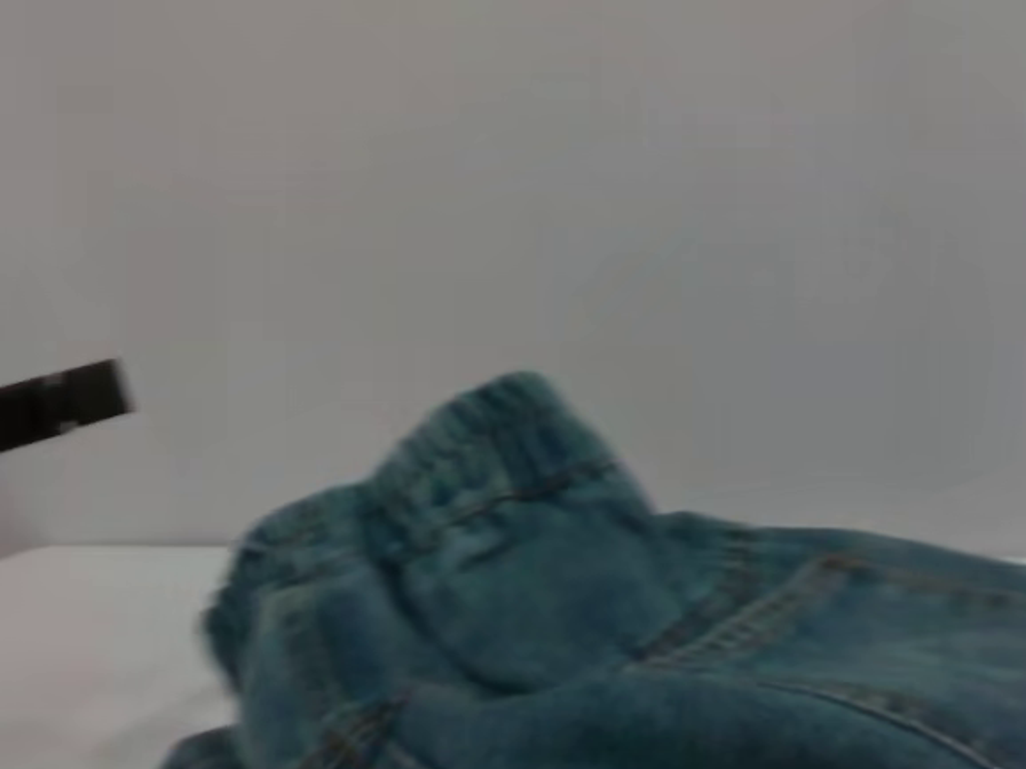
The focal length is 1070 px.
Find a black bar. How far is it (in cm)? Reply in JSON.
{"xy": [63, 405], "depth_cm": 31.8}
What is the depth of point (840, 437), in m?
0.430
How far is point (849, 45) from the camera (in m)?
0.378
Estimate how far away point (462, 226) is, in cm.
48.5
